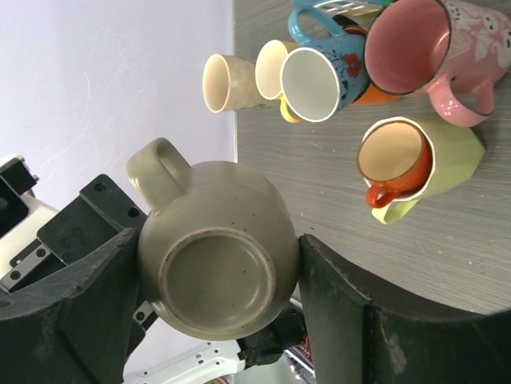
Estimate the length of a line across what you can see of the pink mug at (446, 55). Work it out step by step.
Actual size ~ 13.3 cm
Edges: (372, 26), (500, 77)
Size in pixels = sqrt((500 - 372)**2 + (77 - 26)**2) = 138 px
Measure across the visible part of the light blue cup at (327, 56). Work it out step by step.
Actual size ~ 11.2 cm
Edges: (318, 121), (333, 21)
Size in pixels = sqrt((333 - 318)**2 + (121 - 21)**2) = 101 px
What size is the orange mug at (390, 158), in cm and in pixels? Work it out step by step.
Actual size ~ 6.8 cm
Edges: (376, 129), (407, 191)
Size in pixels = sqrt((407 - 376)**2 + (191 - 129)**2) = 69 px
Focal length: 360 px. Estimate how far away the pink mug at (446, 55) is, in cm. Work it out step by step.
Depth = focal length * actual size / size in pixels = 360 * 13.3 / 138 = 34.7 cm
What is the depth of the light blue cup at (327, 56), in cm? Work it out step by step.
Depth = focal length * actual size / size in pixels = 360 * 11.2 / 101 = 39.9 cm
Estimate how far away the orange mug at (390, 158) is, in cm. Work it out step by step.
Depth = focal length * actual size / size in pixels = 360 * 6.8 / 69 = 35.5 cm
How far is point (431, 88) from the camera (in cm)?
30.4
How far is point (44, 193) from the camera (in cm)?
70.5
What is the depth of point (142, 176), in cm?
12.0
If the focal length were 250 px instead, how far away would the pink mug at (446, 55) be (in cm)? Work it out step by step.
Depth = focal length * actual size / size in pixels = 250 * 13.3 / 138 = 24.1 cm
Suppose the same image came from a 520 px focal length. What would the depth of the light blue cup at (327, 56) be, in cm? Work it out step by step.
Depth = focal length * actual size / size in pixels = 520 * 11.2 / 101 = 57.7 cm
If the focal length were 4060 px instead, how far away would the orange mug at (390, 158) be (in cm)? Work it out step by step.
Depth = focal length * actual size / size in pixels = 4060 * 6.8 / 69 = 400.1 cm
